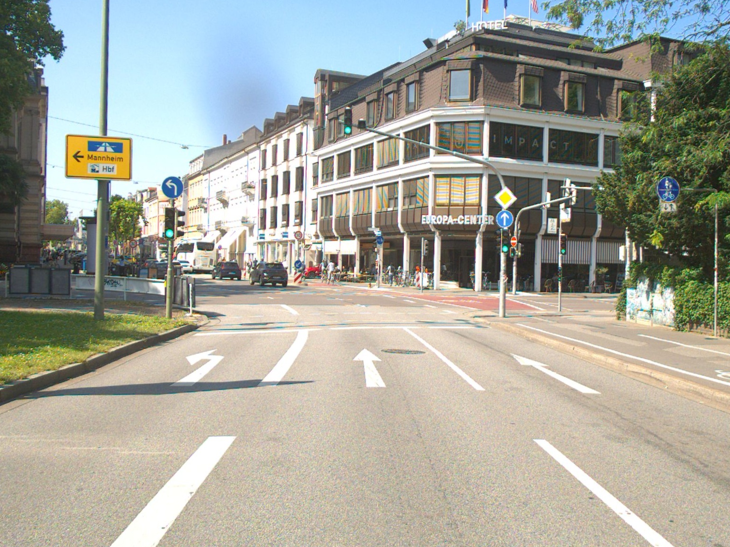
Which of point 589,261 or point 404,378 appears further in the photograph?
point 589,261

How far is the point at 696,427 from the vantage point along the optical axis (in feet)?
26.1

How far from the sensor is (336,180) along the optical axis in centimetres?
6687

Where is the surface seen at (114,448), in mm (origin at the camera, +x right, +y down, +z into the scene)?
(-2113, 1415, 6537)

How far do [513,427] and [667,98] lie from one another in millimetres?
17775

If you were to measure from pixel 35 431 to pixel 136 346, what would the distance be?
7.44m

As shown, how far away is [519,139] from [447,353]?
38.0 metres

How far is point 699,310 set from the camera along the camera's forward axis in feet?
65.1

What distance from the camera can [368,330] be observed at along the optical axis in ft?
65.1

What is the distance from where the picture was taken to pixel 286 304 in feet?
100

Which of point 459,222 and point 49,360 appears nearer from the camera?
point 49,360

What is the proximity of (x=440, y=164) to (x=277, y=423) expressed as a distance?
4297 cm

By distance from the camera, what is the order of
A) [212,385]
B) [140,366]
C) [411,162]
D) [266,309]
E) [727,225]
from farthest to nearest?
1. [411,162]
2. [266,309]
3. [727,225]
4. [140,366]
5. [212,385]

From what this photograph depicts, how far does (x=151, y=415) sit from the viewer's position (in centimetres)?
818

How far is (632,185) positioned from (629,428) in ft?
47.1

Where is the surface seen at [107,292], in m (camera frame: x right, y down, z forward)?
(-9.27, 0.64, 27.85)

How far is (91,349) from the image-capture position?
43.4ft

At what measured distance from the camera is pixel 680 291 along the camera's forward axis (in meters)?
21.0

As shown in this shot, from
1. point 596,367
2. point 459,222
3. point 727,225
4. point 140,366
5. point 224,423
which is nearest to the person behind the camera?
point 224,423

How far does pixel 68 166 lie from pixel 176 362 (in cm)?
786

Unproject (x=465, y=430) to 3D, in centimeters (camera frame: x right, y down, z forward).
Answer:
(98, 145, 741)

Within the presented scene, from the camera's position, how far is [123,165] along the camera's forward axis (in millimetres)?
18775

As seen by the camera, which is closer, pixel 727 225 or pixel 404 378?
pixel 404 378
